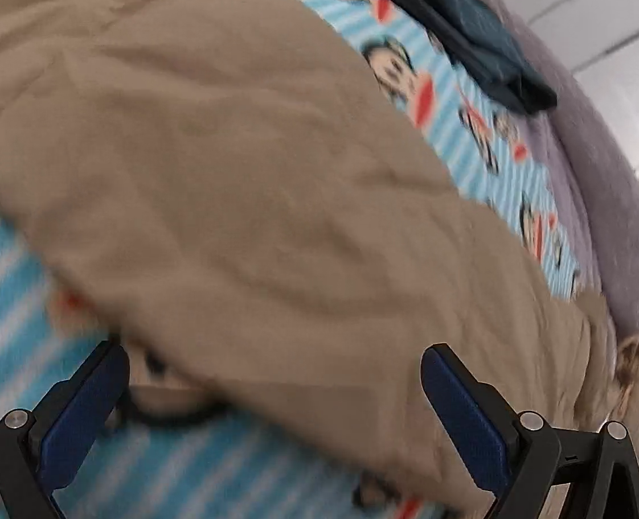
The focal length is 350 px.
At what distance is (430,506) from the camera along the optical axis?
5.43 inches

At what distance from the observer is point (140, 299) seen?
0.075m

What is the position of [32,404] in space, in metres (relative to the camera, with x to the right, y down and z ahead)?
(-0.072, 0.040, 0.063)

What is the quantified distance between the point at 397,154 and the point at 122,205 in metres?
0.101

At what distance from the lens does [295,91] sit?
0.107m

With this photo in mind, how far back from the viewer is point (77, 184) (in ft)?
0.222

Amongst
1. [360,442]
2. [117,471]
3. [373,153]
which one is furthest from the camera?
[373,153]

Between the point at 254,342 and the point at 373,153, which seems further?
the point at 373,153

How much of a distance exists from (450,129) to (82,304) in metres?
0.222

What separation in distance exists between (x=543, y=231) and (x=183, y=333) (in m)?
0.346

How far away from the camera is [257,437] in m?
0.099

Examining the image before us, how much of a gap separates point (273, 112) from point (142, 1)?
0.060m

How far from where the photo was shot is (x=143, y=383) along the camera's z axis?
8.3 cm

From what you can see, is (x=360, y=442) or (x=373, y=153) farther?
(x=373, y=153)

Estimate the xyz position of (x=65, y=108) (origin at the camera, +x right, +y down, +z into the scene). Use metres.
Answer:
(-0.063, -0.038, 0.066)

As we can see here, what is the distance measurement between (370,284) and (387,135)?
0.199 ft

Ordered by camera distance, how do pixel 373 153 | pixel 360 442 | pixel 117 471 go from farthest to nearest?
pixel 373 153 → pixel 360 442 → pixel 117 471

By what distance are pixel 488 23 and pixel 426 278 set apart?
16.56 inches

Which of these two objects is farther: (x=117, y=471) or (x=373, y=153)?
(x=373, y=153)

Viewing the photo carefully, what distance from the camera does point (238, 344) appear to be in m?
0.086

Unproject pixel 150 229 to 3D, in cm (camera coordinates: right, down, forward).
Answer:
(-4.1, -0.7, 7.8)

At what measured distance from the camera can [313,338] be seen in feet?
0.320

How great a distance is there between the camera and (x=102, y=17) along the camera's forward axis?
0.238 feet
